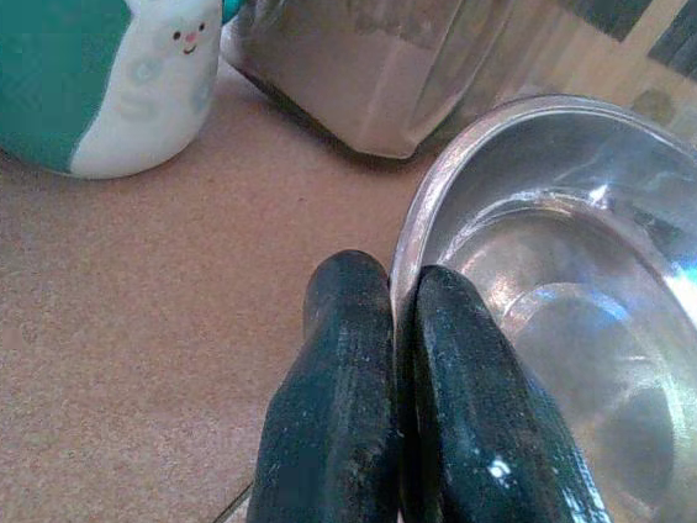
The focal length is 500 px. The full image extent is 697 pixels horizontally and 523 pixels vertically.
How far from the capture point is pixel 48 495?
11.0cm

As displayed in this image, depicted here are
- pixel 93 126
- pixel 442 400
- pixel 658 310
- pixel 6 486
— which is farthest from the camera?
pixel 658 310

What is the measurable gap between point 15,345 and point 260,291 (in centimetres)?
6.6

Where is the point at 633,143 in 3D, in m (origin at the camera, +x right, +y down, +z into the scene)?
(0.090, -0.037, 0.152)

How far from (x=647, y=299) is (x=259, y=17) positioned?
0.18 m

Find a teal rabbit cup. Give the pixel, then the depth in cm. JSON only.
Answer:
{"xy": [75, 53], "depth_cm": 12.9}

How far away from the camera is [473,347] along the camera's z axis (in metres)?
0.07

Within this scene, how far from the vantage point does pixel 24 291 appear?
0.14m

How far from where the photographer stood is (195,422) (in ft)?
0.42

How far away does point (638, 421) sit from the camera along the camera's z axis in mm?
155

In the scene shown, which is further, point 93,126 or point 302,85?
point 302,85

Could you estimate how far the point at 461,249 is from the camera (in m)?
0.14

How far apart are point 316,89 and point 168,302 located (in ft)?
0.36

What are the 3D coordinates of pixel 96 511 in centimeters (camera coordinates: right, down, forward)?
(-5.5, 5.5, 11.0)

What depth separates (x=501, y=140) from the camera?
132 mm

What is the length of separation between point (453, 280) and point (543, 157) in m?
0.08

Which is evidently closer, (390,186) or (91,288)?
(91,288)

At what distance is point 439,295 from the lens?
0.264 feet
